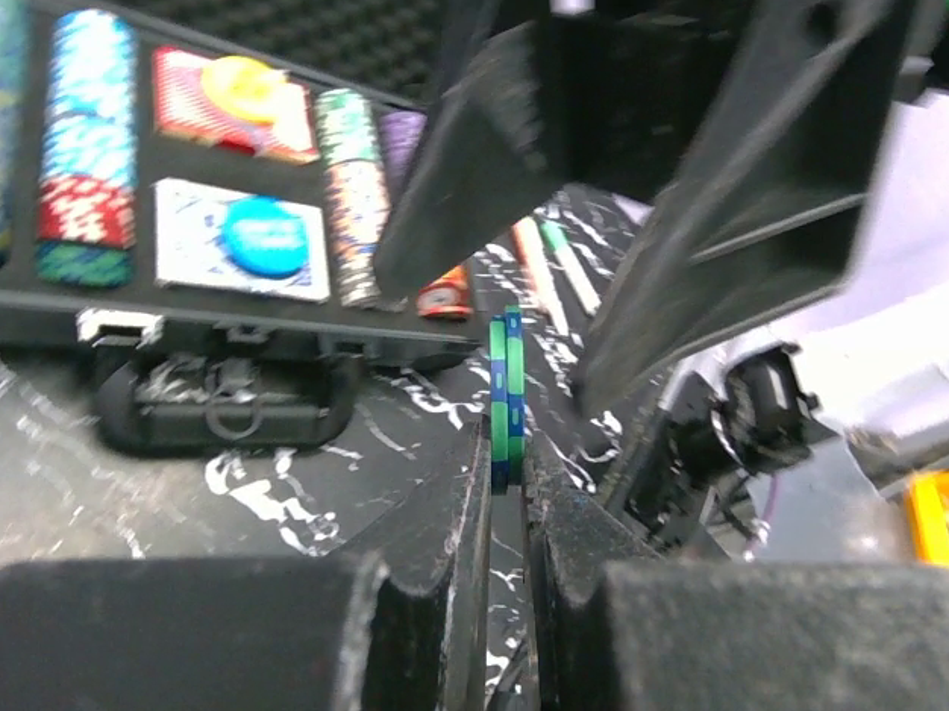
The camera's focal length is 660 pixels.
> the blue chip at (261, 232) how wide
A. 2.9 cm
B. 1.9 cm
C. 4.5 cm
C
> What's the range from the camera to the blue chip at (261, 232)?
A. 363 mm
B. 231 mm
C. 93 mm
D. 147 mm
A
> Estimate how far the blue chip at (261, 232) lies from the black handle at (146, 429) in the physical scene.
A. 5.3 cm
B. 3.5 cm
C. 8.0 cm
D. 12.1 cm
D
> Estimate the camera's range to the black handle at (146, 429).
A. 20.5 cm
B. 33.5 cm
B
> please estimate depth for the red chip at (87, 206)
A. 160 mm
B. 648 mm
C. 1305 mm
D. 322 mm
D
